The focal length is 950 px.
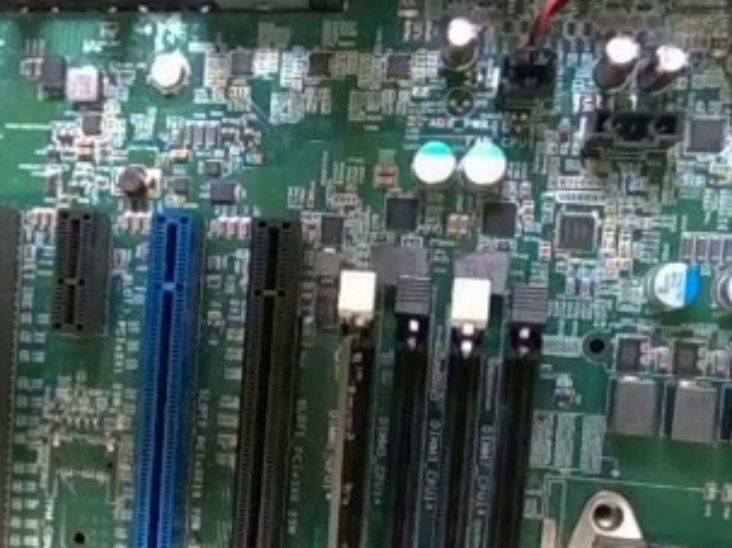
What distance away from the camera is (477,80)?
19.3 centimetres

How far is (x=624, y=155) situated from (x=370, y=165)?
4.8cm

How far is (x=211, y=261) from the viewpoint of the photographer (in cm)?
19.5

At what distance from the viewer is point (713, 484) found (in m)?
0.184

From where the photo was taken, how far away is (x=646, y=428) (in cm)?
18.0

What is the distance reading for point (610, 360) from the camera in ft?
0.615

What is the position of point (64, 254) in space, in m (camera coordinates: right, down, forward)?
(-0.061, -0.004, 0.188)

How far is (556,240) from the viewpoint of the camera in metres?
0.189

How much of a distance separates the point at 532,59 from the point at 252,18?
0.059m

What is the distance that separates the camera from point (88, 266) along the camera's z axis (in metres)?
0.188

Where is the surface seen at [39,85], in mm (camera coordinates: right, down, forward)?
(-69, -40, 199)

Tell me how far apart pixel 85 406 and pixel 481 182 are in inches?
3.66

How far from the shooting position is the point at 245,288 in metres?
0.194

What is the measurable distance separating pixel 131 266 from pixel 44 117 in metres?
0.037

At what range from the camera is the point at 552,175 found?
19.1 cm

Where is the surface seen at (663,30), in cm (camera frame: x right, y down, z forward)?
(5.5, -4.5, 19.0)

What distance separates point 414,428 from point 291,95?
0.071 m
